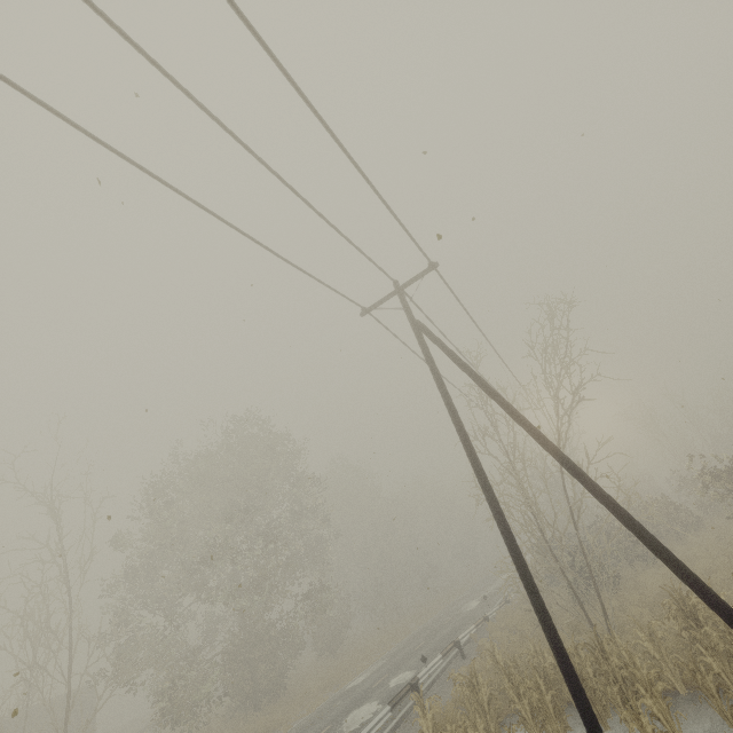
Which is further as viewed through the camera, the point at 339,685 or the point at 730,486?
the point at 339,685

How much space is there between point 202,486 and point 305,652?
104 feet

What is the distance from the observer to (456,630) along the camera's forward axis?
2294cm

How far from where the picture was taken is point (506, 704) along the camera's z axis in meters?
12.0

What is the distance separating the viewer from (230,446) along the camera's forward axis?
27031mm

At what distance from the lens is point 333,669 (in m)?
26.2

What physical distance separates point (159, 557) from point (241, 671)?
28.9 ft

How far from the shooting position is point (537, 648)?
1213 centimetres

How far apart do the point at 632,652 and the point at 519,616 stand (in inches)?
390

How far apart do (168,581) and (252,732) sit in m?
9.30

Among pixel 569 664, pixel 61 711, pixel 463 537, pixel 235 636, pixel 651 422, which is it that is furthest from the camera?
pixel 463 537

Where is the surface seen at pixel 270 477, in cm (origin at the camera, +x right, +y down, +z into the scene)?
(-705, 815, 2702)

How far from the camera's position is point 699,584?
6.55m

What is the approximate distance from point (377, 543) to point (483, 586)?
38.1 ft

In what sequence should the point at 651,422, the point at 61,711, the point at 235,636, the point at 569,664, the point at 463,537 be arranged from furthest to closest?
the point at 463,537, the point at 651,422, the point at 235,636, the point at 61,711, the point at 569,664

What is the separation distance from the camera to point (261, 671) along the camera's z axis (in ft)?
78.3

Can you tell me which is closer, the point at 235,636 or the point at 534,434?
the point at 534,434

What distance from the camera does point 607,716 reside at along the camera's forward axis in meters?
9.23

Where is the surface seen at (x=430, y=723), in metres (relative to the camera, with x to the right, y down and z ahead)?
(1.69, 9.50, 9.76)

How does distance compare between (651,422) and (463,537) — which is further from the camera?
(463,537)

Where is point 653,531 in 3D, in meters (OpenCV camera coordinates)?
(18.51, 10.68, 23.64)

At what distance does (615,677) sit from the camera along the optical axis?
8930mm
